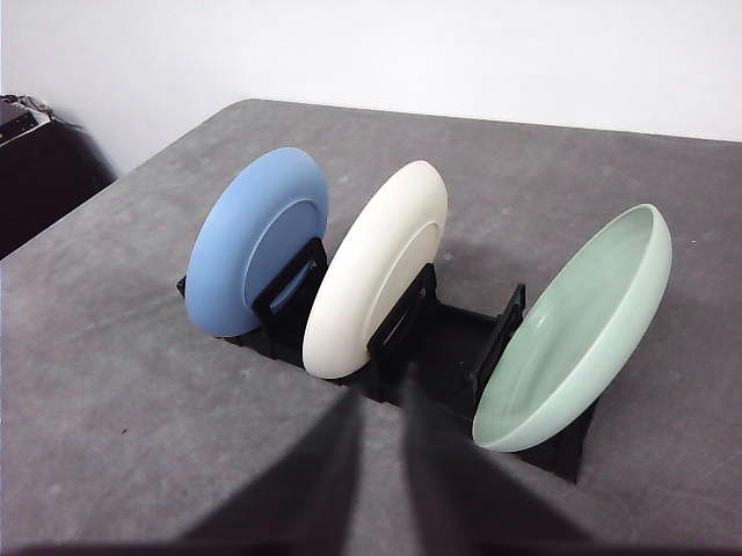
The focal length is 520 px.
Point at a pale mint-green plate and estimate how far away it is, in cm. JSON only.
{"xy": [565, 333], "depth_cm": 42.7}
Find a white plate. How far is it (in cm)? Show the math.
Position in the image: (392, 240)
Endpoints: (309, 372), (437, 173)
Apparent span = sqrt((437 - 309)**2 + (372 - 173)**2) = 237 px
Physical span ~ 18.3 cm
Distance = focal length * physical span / apparent span = 520 * 18.3 / 237 = 40.2 cm
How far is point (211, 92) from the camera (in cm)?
114.2
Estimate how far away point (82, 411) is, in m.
0.54
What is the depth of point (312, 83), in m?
0.96
